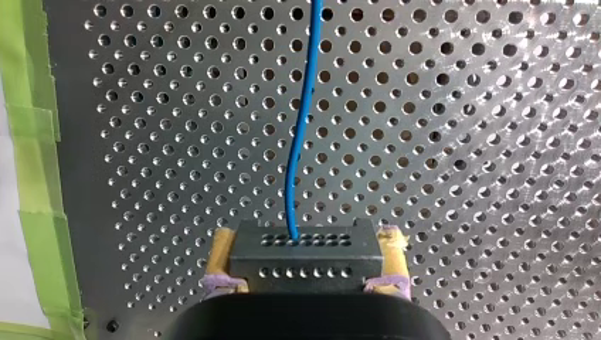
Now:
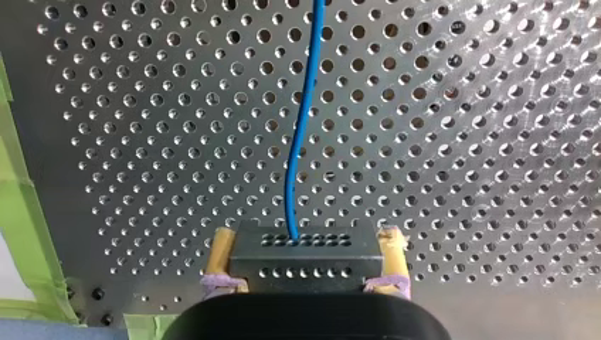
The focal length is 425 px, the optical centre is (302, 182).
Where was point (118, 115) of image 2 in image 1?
[155, 161]
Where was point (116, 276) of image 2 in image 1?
[133, 310]
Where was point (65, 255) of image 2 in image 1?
[86, 287]
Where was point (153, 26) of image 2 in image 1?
[198, 87]
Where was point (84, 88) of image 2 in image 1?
[128, 136]
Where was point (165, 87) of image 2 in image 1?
[202, 140]
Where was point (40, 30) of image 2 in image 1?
[95, 82]
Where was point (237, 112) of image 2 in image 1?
[265, 167]
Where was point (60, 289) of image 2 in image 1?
[76, 319]
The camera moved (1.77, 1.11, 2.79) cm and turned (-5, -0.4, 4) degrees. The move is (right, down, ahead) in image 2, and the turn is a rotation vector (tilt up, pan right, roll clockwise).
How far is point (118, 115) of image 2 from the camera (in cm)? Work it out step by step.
Match in image 1: (155, 161)
Lens distortion: small
With the camera's turn undone = (155, 161) rotated by (5, 0.4, -4) degrees = (155, 134)
Shift in x = 155 - 118 = 37 px
Pixels from centre = 155 - 302 = -147 px
Depth = (focal length × move right - pixels from centre × move ahead) / shift = (425 × 1.77 - (-147) × 2.79) / 37 = (752.25 - (-410.13)) / 37 = 1162.38 / 37 = 31.4 cm
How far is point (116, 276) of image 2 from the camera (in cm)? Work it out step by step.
Match in image 1: (133, 310)
Lens distortion: small
With the camera's turn undone = (133, 310) rotated by (5, 0.4, -4) degrees = (148, 281)
Shift in x = 148 - 116 = 32 px
Pixels from centre = 148 - 302 = -154 px
Depth = (focal length × move right - pixels from centre × move ahead) / shift = (425 × 1.77 - (-154) × 2.79) / 32 = (752.25 - (-429.66)) / 32 = 1181.91 / 32 = 36.9 cm
